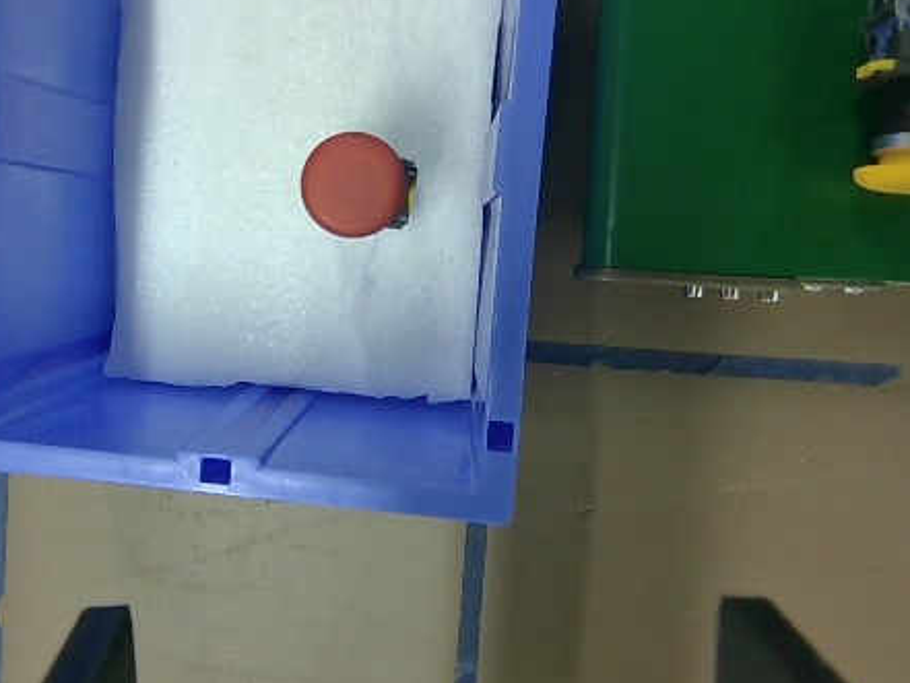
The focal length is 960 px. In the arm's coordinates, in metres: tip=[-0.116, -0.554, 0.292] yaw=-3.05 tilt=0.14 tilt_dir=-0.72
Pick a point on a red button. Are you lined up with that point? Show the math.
Red button: pixel (353, 176)
Spot straight below the gripper: (437, 411)
Offset right in the picture ≈ -0.027 m
Offset up in the picture ≈ 0.095 m
Picture right, in the arm's axes = (cos(yaw), sin(yaw)) = (cos(-3.05), sin(-3.05)) = (-0.996, -0.091)
Picture up, in the arm's axes = (-sin(yaw), cos(yaw)) = (0.091, -0.996)
Move = offset right * picture right + offset up * picture up = -0.027 * (-0.996, -0.091) + 0.095 * (0.091, -0.996) = (0.036, -0.092) m
Goal = tip + move = (-0.116, -0.554) + (0.036, -0.092) = (-0.080, -0.646) m
Length of the move = sqrt(0.036^2 + (-0.092)^2) = 0.099 m
Lined up (within 0.02 m)? 0.099 >= 0.02, so no
